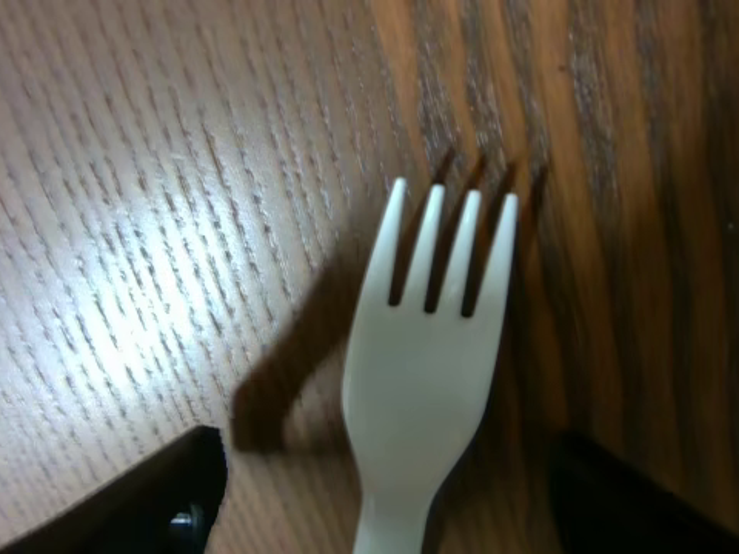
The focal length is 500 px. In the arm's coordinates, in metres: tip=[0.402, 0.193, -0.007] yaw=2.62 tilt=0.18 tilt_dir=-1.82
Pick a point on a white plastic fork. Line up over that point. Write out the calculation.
White plastic fork: at (419, 354)
Spot straight below the gripper: (375, 453)
Error right in the image ~ 0.007 m
Error up in the image ~ 0.019 m
Image right, in the arm's axes = (cos(yaw), sin(yaw)) = (cos(2.62), sin(2.62)) = (-0.867, 0.498)
Image up, in the arm's axes = (-sin(yaw), cos(yaw)) = (-0.498, -0.867)
Move = error right * image right + error up * image up = 0.007 * (-0.867, 0.498) + 0.019 * (-0.498, -0.867) = (-0.016, -0.013) m
Goal = tip + move = (0.402, 0.193) + (-0.016, -0.013) = (0.386, 0.180) m
Distance to move = sqrt((-0.016)**2 + (-0.013)**2) = 0.021 m
Lined up before moving (within 0.02 m)? 0.021 >= 0.02, so no
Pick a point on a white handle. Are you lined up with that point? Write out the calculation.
White handle: at (393, 522)
Spot straight below the gripper: (375, 453)
Error right in the image ~ 0.004 m
Error up in the image ~ -0.016 m
Image right, in the arm's axes = (cos(yaw), sin(yaw)) = (cos(2.62), sin(2.62)) = (-0.867, 0.498)
Image up, in the arm's axes = (-sin(yaw), cos(yaw)) = (-0.498, -0.867)
Move = error right * image right + error up * image up = 0.004 * (-0.867, 0.498) + (-0.016) * (-0.498, -0.867) = (0.004, 0.016) m
Goal = tip + move = (0.402, 0.193) + (0.004, 0.016) = (0.406, 0.209) m
Distance to move = sqrt(0.004**2 + 0.016**2) = 0.016 m
Lined up (within 0.02 m)? 0.016 < 0.02, so yes
